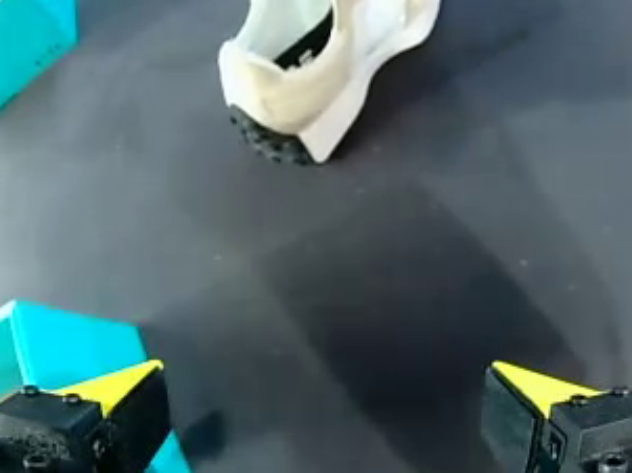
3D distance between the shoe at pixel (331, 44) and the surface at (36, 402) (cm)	29.6
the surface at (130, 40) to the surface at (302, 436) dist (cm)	48.0
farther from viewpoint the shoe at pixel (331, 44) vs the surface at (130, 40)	surface at (130, 40)
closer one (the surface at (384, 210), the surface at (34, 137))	surface at (384, 210)
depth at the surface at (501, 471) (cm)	27.3
